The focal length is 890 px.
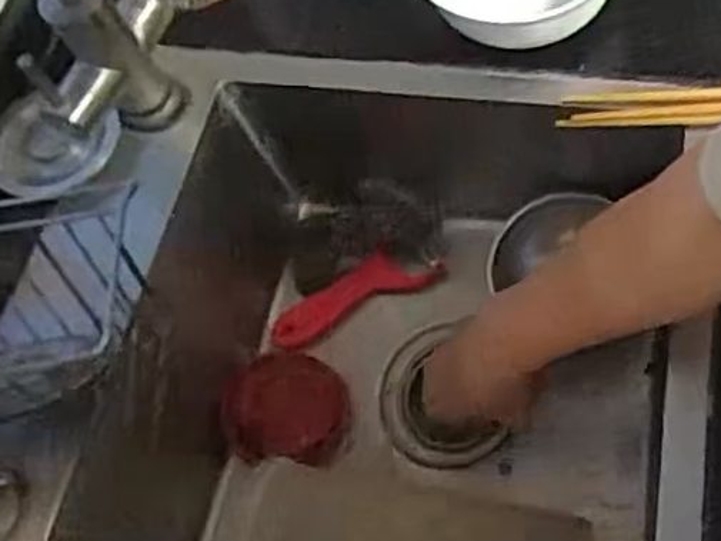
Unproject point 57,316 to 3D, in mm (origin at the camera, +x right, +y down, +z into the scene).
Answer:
(-169, 23, 588)

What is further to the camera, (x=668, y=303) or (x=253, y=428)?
(x=253, y=428)

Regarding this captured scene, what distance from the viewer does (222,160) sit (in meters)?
0.739

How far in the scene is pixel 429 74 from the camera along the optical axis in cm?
61.5

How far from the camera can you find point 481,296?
0.775 meters

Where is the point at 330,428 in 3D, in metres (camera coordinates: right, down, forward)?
(-0.018, 0.122, 0.744)

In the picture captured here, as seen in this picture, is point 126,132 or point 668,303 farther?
point 126,132

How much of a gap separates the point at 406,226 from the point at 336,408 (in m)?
0.156

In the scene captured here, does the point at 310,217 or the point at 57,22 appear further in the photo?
the point at 310,217

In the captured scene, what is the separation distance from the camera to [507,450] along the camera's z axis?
2.227ft

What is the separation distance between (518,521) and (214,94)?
36.3cm

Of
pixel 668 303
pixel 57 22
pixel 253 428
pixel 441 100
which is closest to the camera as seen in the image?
pixel 668 303

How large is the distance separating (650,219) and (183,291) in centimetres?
45.7

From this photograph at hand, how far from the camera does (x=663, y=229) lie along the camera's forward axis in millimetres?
421

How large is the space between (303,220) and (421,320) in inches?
5.26

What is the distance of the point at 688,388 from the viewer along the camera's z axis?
1.514 ft

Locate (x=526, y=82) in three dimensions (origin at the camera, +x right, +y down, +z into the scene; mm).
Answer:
(111, -128, 592)

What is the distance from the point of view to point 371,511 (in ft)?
2.060

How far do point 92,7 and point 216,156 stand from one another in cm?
18.7

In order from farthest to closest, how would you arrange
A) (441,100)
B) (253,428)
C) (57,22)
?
(253,428)
(441,100)
(57,22)

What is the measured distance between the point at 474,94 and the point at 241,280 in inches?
11.27

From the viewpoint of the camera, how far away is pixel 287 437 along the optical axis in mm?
738

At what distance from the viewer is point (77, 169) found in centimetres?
65.5
